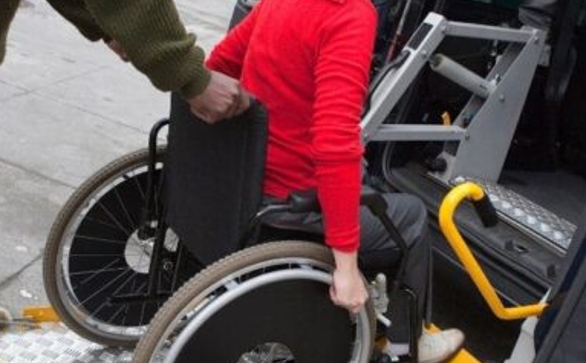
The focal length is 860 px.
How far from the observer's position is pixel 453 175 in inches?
151

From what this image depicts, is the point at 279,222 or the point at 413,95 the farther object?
the point at 413,95

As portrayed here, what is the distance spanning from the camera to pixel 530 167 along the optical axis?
178 inches

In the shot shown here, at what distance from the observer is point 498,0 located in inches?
164

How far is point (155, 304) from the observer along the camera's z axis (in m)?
2.70

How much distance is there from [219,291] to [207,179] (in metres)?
0.32

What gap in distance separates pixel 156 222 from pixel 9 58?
3.94 meters

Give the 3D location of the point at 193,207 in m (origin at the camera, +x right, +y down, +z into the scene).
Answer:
(-0.27, 0.07, 2.29)

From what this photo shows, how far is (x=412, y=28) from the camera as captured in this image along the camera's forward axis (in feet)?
11.9

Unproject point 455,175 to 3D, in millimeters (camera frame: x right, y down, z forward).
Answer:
(719, -26, 3836)

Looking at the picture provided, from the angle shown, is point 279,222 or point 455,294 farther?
point 455,294

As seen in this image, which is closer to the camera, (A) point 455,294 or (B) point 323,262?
(B) point 323,262

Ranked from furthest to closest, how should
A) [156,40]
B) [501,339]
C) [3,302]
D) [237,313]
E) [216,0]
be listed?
[216,0]
[501,339]
[3,302]
[237,313]
[156,40]

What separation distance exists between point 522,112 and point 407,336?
7.14 feet

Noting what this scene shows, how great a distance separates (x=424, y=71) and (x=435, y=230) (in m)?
0.80

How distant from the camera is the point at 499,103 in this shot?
12.8ft

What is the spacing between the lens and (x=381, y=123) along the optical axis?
3338mm

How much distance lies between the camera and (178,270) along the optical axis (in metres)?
2.59

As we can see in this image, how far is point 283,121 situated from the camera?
219cm

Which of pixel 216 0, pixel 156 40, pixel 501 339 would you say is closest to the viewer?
pixel 156 40

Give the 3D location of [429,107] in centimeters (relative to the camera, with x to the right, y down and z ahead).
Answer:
(64, -34, 407)

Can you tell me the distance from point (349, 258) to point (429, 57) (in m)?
1.48

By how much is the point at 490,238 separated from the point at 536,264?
0.21 meters
